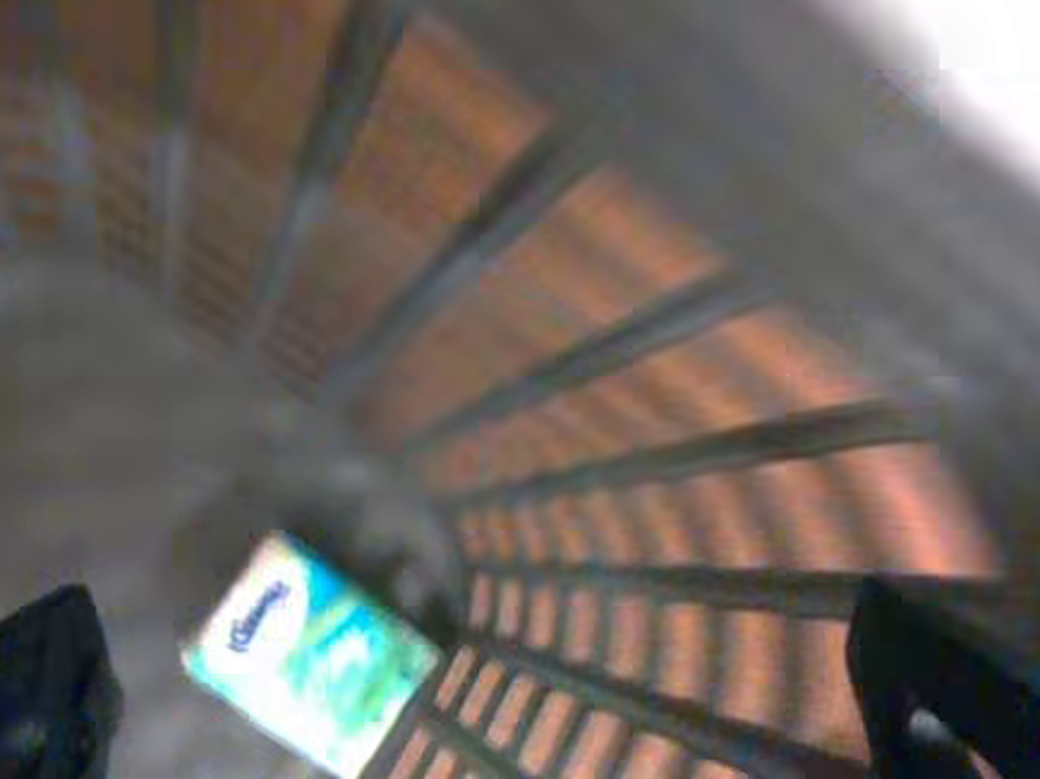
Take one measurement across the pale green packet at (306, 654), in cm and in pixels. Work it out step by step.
Actual size ≈ 7.3 cm
Endpoints: (225, 596), (395, 718)
Size in pixels = √((395 − 225)² + (718 − 596)²) = 209 px
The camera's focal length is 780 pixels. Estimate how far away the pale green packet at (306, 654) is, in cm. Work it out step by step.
Distance = focal length × actual size ÷ size in pixels = 780 × 7.3 ÷ 209 = 27.2 cm
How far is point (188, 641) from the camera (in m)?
0.270
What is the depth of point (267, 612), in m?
0.270
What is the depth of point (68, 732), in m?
0.088
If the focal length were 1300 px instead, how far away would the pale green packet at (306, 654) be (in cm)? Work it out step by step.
Distance = focal length × actual size ÷ size in pixels = 1300 × 7.3 ÷ 209 = 45.4 cm
